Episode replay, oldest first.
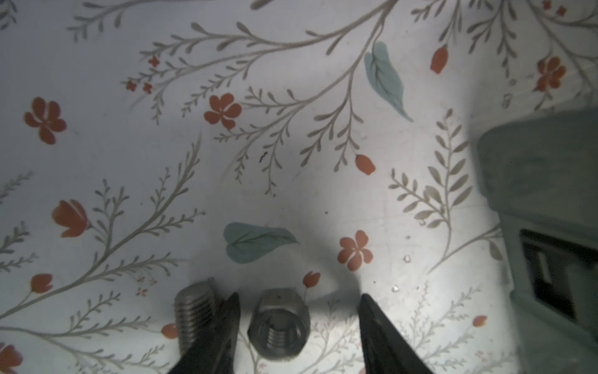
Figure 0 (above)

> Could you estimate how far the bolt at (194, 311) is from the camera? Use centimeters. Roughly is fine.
8
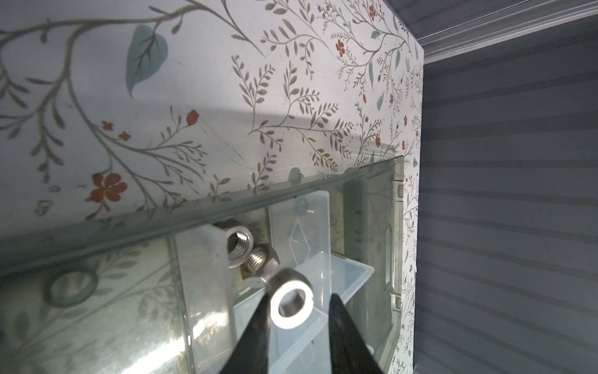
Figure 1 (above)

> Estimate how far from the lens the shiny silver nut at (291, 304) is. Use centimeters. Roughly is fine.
9
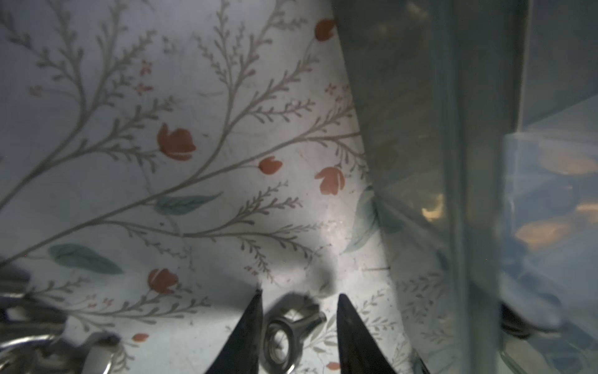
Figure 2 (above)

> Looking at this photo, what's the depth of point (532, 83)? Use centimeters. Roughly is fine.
7
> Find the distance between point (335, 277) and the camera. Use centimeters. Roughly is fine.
10
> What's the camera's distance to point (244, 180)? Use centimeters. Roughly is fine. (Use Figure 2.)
8
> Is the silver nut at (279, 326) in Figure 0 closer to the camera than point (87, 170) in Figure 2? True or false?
False
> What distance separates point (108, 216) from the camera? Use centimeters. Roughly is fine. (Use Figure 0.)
9
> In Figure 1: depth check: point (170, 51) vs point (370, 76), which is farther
point (370, 76)
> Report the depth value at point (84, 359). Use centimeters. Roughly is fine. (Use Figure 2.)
9
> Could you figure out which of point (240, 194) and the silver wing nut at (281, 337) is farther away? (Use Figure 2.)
silver wing nut at (281, 337)
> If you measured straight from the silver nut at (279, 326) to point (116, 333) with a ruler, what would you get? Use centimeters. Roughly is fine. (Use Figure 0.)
8
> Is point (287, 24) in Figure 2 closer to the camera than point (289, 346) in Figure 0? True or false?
True
